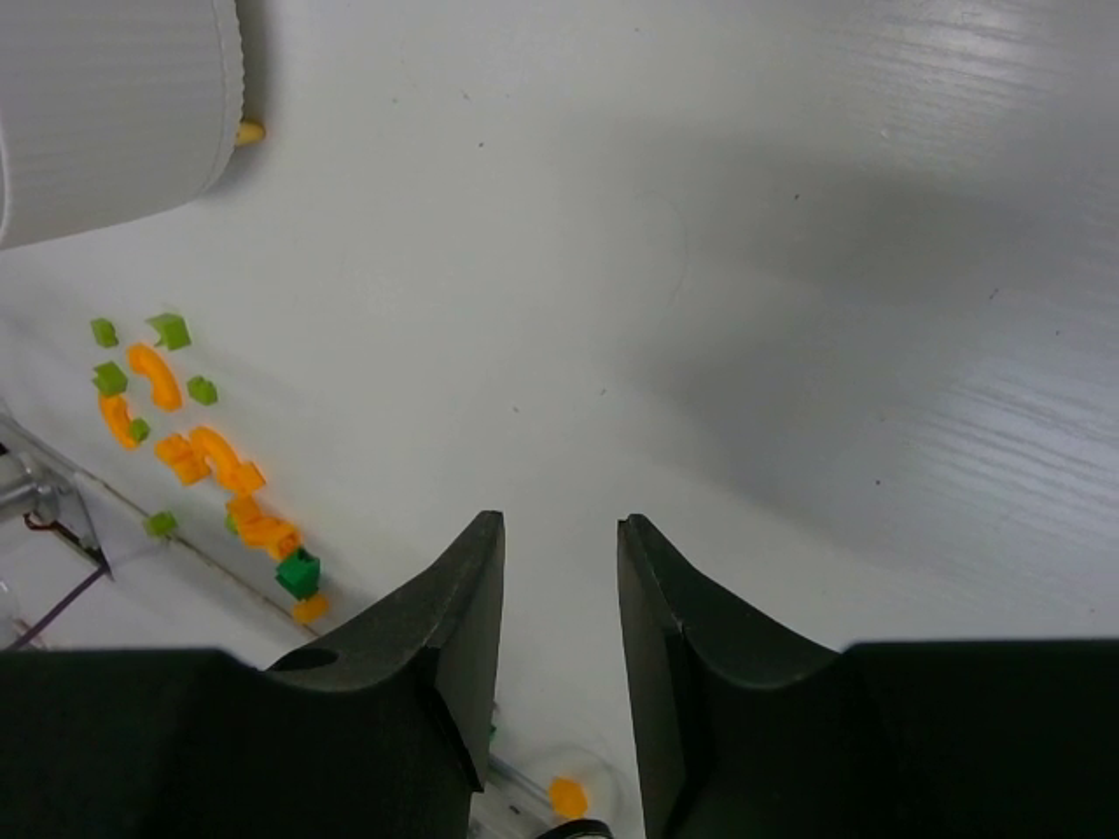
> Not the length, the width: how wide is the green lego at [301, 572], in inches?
Approximately 1.0 inches
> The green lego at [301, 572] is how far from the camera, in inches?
Approximately 15.7 inches
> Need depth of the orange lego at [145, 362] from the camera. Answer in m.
Approximately 0.398 meters
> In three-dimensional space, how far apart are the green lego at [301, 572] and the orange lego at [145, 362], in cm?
Approximately 15.3 centimeters
